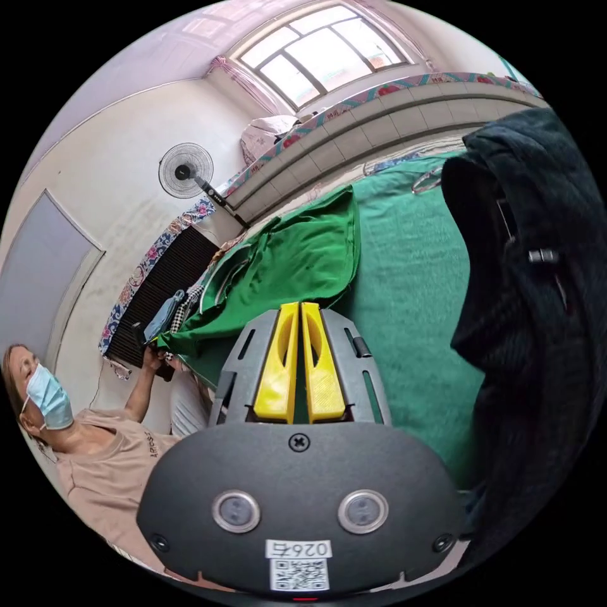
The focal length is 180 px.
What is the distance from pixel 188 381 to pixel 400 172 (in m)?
1.15

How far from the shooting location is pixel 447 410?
15.7 centimetres

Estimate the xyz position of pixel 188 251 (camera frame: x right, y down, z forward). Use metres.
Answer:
(-1.150, -0.549, 1.491)

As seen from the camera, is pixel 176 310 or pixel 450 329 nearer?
pixel 450 329

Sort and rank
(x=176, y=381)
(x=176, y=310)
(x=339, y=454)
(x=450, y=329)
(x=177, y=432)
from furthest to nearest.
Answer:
(x=176, y=310), (x=176, y=381), (x=177, y=432), (x=450, y=329), (x=339, y=454)

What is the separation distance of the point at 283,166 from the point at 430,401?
6.208 ft

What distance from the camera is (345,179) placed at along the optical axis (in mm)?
719

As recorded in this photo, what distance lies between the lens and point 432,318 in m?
0.23

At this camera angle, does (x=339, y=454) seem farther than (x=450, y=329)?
No

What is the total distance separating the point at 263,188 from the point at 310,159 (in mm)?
598

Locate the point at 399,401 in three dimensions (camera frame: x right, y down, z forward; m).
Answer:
(0.129, 0.126, 0.202)

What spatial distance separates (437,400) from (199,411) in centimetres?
77.3

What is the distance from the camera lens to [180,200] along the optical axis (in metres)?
1.47

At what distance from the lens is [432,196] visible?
34.0 cm

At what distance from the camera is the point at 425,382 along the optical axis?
0.640 ft

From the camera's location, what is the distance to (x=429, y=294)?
255 millimetres

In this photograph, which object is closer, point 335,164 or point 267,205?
point 335,164

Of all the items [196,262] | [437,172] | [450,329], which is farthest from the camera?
[196,262]

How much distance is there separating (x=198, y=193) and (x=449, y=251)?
1.91 m

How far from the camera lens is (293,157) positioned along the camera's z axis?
1263 mm

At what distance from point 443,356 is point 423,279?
141 mm

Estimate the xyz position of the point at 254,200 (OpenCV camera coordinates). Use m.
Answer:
(-0.567, -1.203, 1.757)

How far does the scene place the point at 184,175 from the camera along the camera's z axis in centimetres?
106.7
